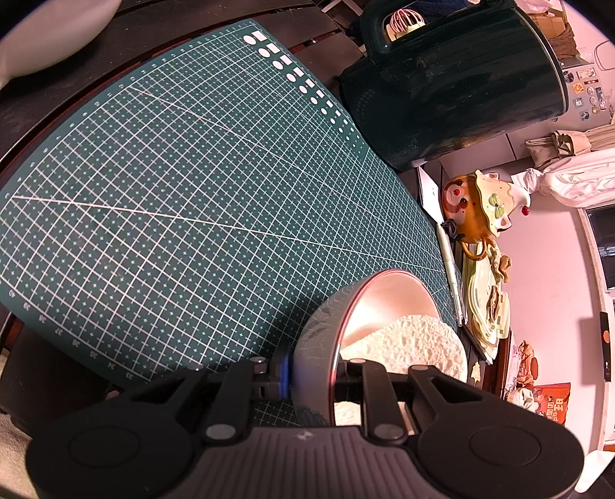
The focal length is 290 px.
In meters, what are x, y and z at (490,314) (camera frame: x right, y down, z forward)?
(0.289, 0.062, 0.390)

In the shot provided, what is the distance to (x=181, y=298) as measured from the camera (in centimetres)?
12.2

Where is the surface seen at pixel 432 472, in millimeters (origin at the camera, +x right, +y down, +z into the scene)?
(25, 40, 44)

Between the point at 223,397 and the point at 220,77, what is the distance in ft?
0.591

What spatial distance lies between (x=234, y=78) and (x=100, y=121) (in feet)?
0.309

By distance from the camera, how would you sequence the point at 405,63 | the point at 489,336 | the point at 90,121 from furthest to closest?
1. the point at 489,336
2. the point at 405,63
3. the point at 90,121

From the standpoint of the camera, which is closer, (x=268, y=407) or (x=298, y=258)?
(x=268, y=407)

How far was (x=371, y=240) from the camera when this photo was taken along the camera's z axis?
224 mm

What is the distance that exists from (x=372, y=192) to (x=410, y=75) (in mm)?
127

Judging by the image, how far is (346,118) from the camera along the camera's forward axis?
22.8 cm

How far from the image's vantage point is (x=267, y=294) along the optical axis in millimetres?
154

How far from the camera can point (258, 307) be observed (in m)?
0.149

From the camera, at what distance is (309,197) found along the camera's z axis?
185mm

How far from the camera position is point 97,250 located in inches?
3.82

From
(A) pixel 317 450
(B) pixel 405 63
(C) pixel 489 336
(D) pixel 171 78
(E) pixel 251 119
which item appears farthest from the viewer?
(C) pixel 489 336

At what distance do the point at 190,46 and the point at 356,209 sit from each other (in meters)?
0.174

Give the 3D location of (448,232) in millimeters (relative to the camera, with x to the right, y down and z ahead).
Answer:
(183, -57, 345)

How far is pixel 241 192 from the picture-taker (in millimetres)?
150

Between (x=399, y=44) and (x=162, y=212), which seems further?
(x=399, y=44)

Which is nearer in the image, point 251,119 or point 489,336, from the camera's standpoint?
point 251,119

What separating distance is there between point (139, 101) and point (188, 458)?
0.519ft

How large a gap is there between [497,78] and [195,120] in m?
0.251

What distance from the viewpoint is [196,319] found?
126 mm
